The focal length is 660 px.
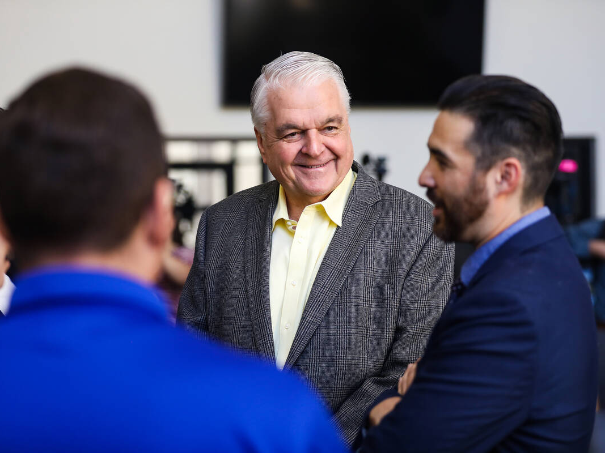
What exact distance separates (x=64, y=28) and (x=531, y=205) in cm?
405

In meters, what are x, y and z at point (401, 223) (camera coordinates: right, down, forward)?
(0.25, -0.01, 1.70)

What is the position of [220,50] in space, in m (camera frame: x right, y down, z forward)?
(-0.57, -1.23, 4.62)

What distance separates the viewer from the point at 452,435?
1.04 m

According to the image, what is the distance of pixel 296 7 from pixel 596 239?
2583 millimetres

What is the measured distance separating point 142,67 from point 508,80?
379 centimetres

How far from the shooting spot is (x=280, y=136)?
1755mm

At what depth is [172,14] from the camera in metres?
4.54

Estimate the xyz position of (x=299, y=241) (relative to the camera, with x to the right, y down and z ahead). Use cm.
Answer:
(-1, 4, 173)

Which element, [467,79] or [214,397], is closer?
[214,397]

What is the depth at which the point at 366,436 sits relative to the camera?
3.85 ft

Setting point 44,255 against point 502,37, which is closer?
point 44,255

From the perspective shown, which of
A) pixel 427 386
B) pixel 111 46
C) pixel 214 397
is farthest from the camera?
pixel 111 46

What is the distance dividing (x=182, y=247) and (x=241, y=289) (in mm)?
2061

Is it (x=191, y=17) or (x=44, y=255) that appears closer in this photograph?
(x=44, y=255)

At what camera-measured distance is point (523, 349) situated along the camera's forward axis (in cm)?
102

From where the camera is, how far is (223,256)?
5.90 feet

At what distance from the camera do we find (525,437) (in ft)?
3.50

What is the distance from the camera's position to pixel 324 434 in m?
0.64

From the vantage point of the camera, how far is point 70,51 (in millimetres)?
4453

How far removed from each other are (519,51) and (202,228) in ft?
13.0

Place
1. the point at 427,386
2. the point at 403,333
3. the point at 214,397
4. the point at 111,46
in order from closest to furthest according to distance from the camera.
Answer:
the point at 214,397 < the point at 427,386 < the point at 403,333 < the point at 111,46

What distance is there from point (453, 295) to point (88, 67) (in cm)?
81
